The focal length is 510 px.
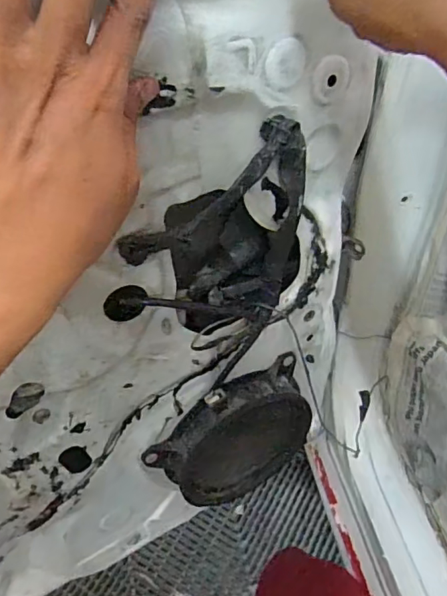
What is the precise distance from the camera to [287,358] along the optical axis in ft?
1.736

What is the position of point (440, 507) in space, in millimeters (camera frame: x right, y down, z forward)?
(272, 262, 641)

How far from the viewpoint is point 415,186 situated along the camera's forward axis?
0.545 m

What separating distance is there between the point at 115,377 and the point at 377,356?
0.399 m

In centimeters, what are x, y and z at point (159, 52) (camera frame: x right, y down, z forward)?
(-3.7, -14.2, 28.9)

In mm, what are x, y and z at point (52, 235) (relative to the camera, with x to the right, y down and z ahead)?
(-74, -27, 222)

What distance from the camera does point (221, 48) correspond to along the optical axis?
0.996 ft

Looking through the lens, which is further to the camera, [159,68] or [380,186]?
[380,186]

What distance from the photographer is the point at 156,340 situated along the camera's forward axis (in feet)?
1.438

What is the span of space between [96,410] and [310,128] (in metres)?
0.303

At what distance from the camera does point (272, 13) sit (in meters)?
0.312

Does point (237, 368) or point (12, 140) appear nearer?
point (12, 140)

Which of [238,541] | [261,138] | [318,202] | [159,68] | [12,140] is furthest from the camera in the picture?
[238,541]

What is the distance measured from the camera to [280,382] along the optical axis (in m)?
0.534

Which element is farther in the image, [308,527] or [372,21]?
[308,527]

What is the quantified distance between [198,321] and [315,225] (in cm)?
13.3

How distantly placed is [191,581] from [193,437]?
528 mm

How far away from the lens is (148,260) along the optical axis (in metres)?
0.385

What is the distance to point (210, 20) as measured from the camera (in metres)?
0.296

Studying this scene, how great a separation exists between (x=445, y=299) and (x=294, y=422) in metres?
0.227

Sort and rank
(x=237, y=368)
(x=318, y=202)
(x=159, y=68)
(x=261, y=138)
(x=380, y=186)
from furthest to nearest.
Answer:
1. (x=380, y=186)
2. (x=237, y=368)
3. (x=318, y=202)
4. (x=261, y=138)
5. (x=159, y=68)

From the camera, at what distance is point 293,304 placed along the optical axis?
1.562ft

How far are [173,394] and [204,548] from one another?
580 mm
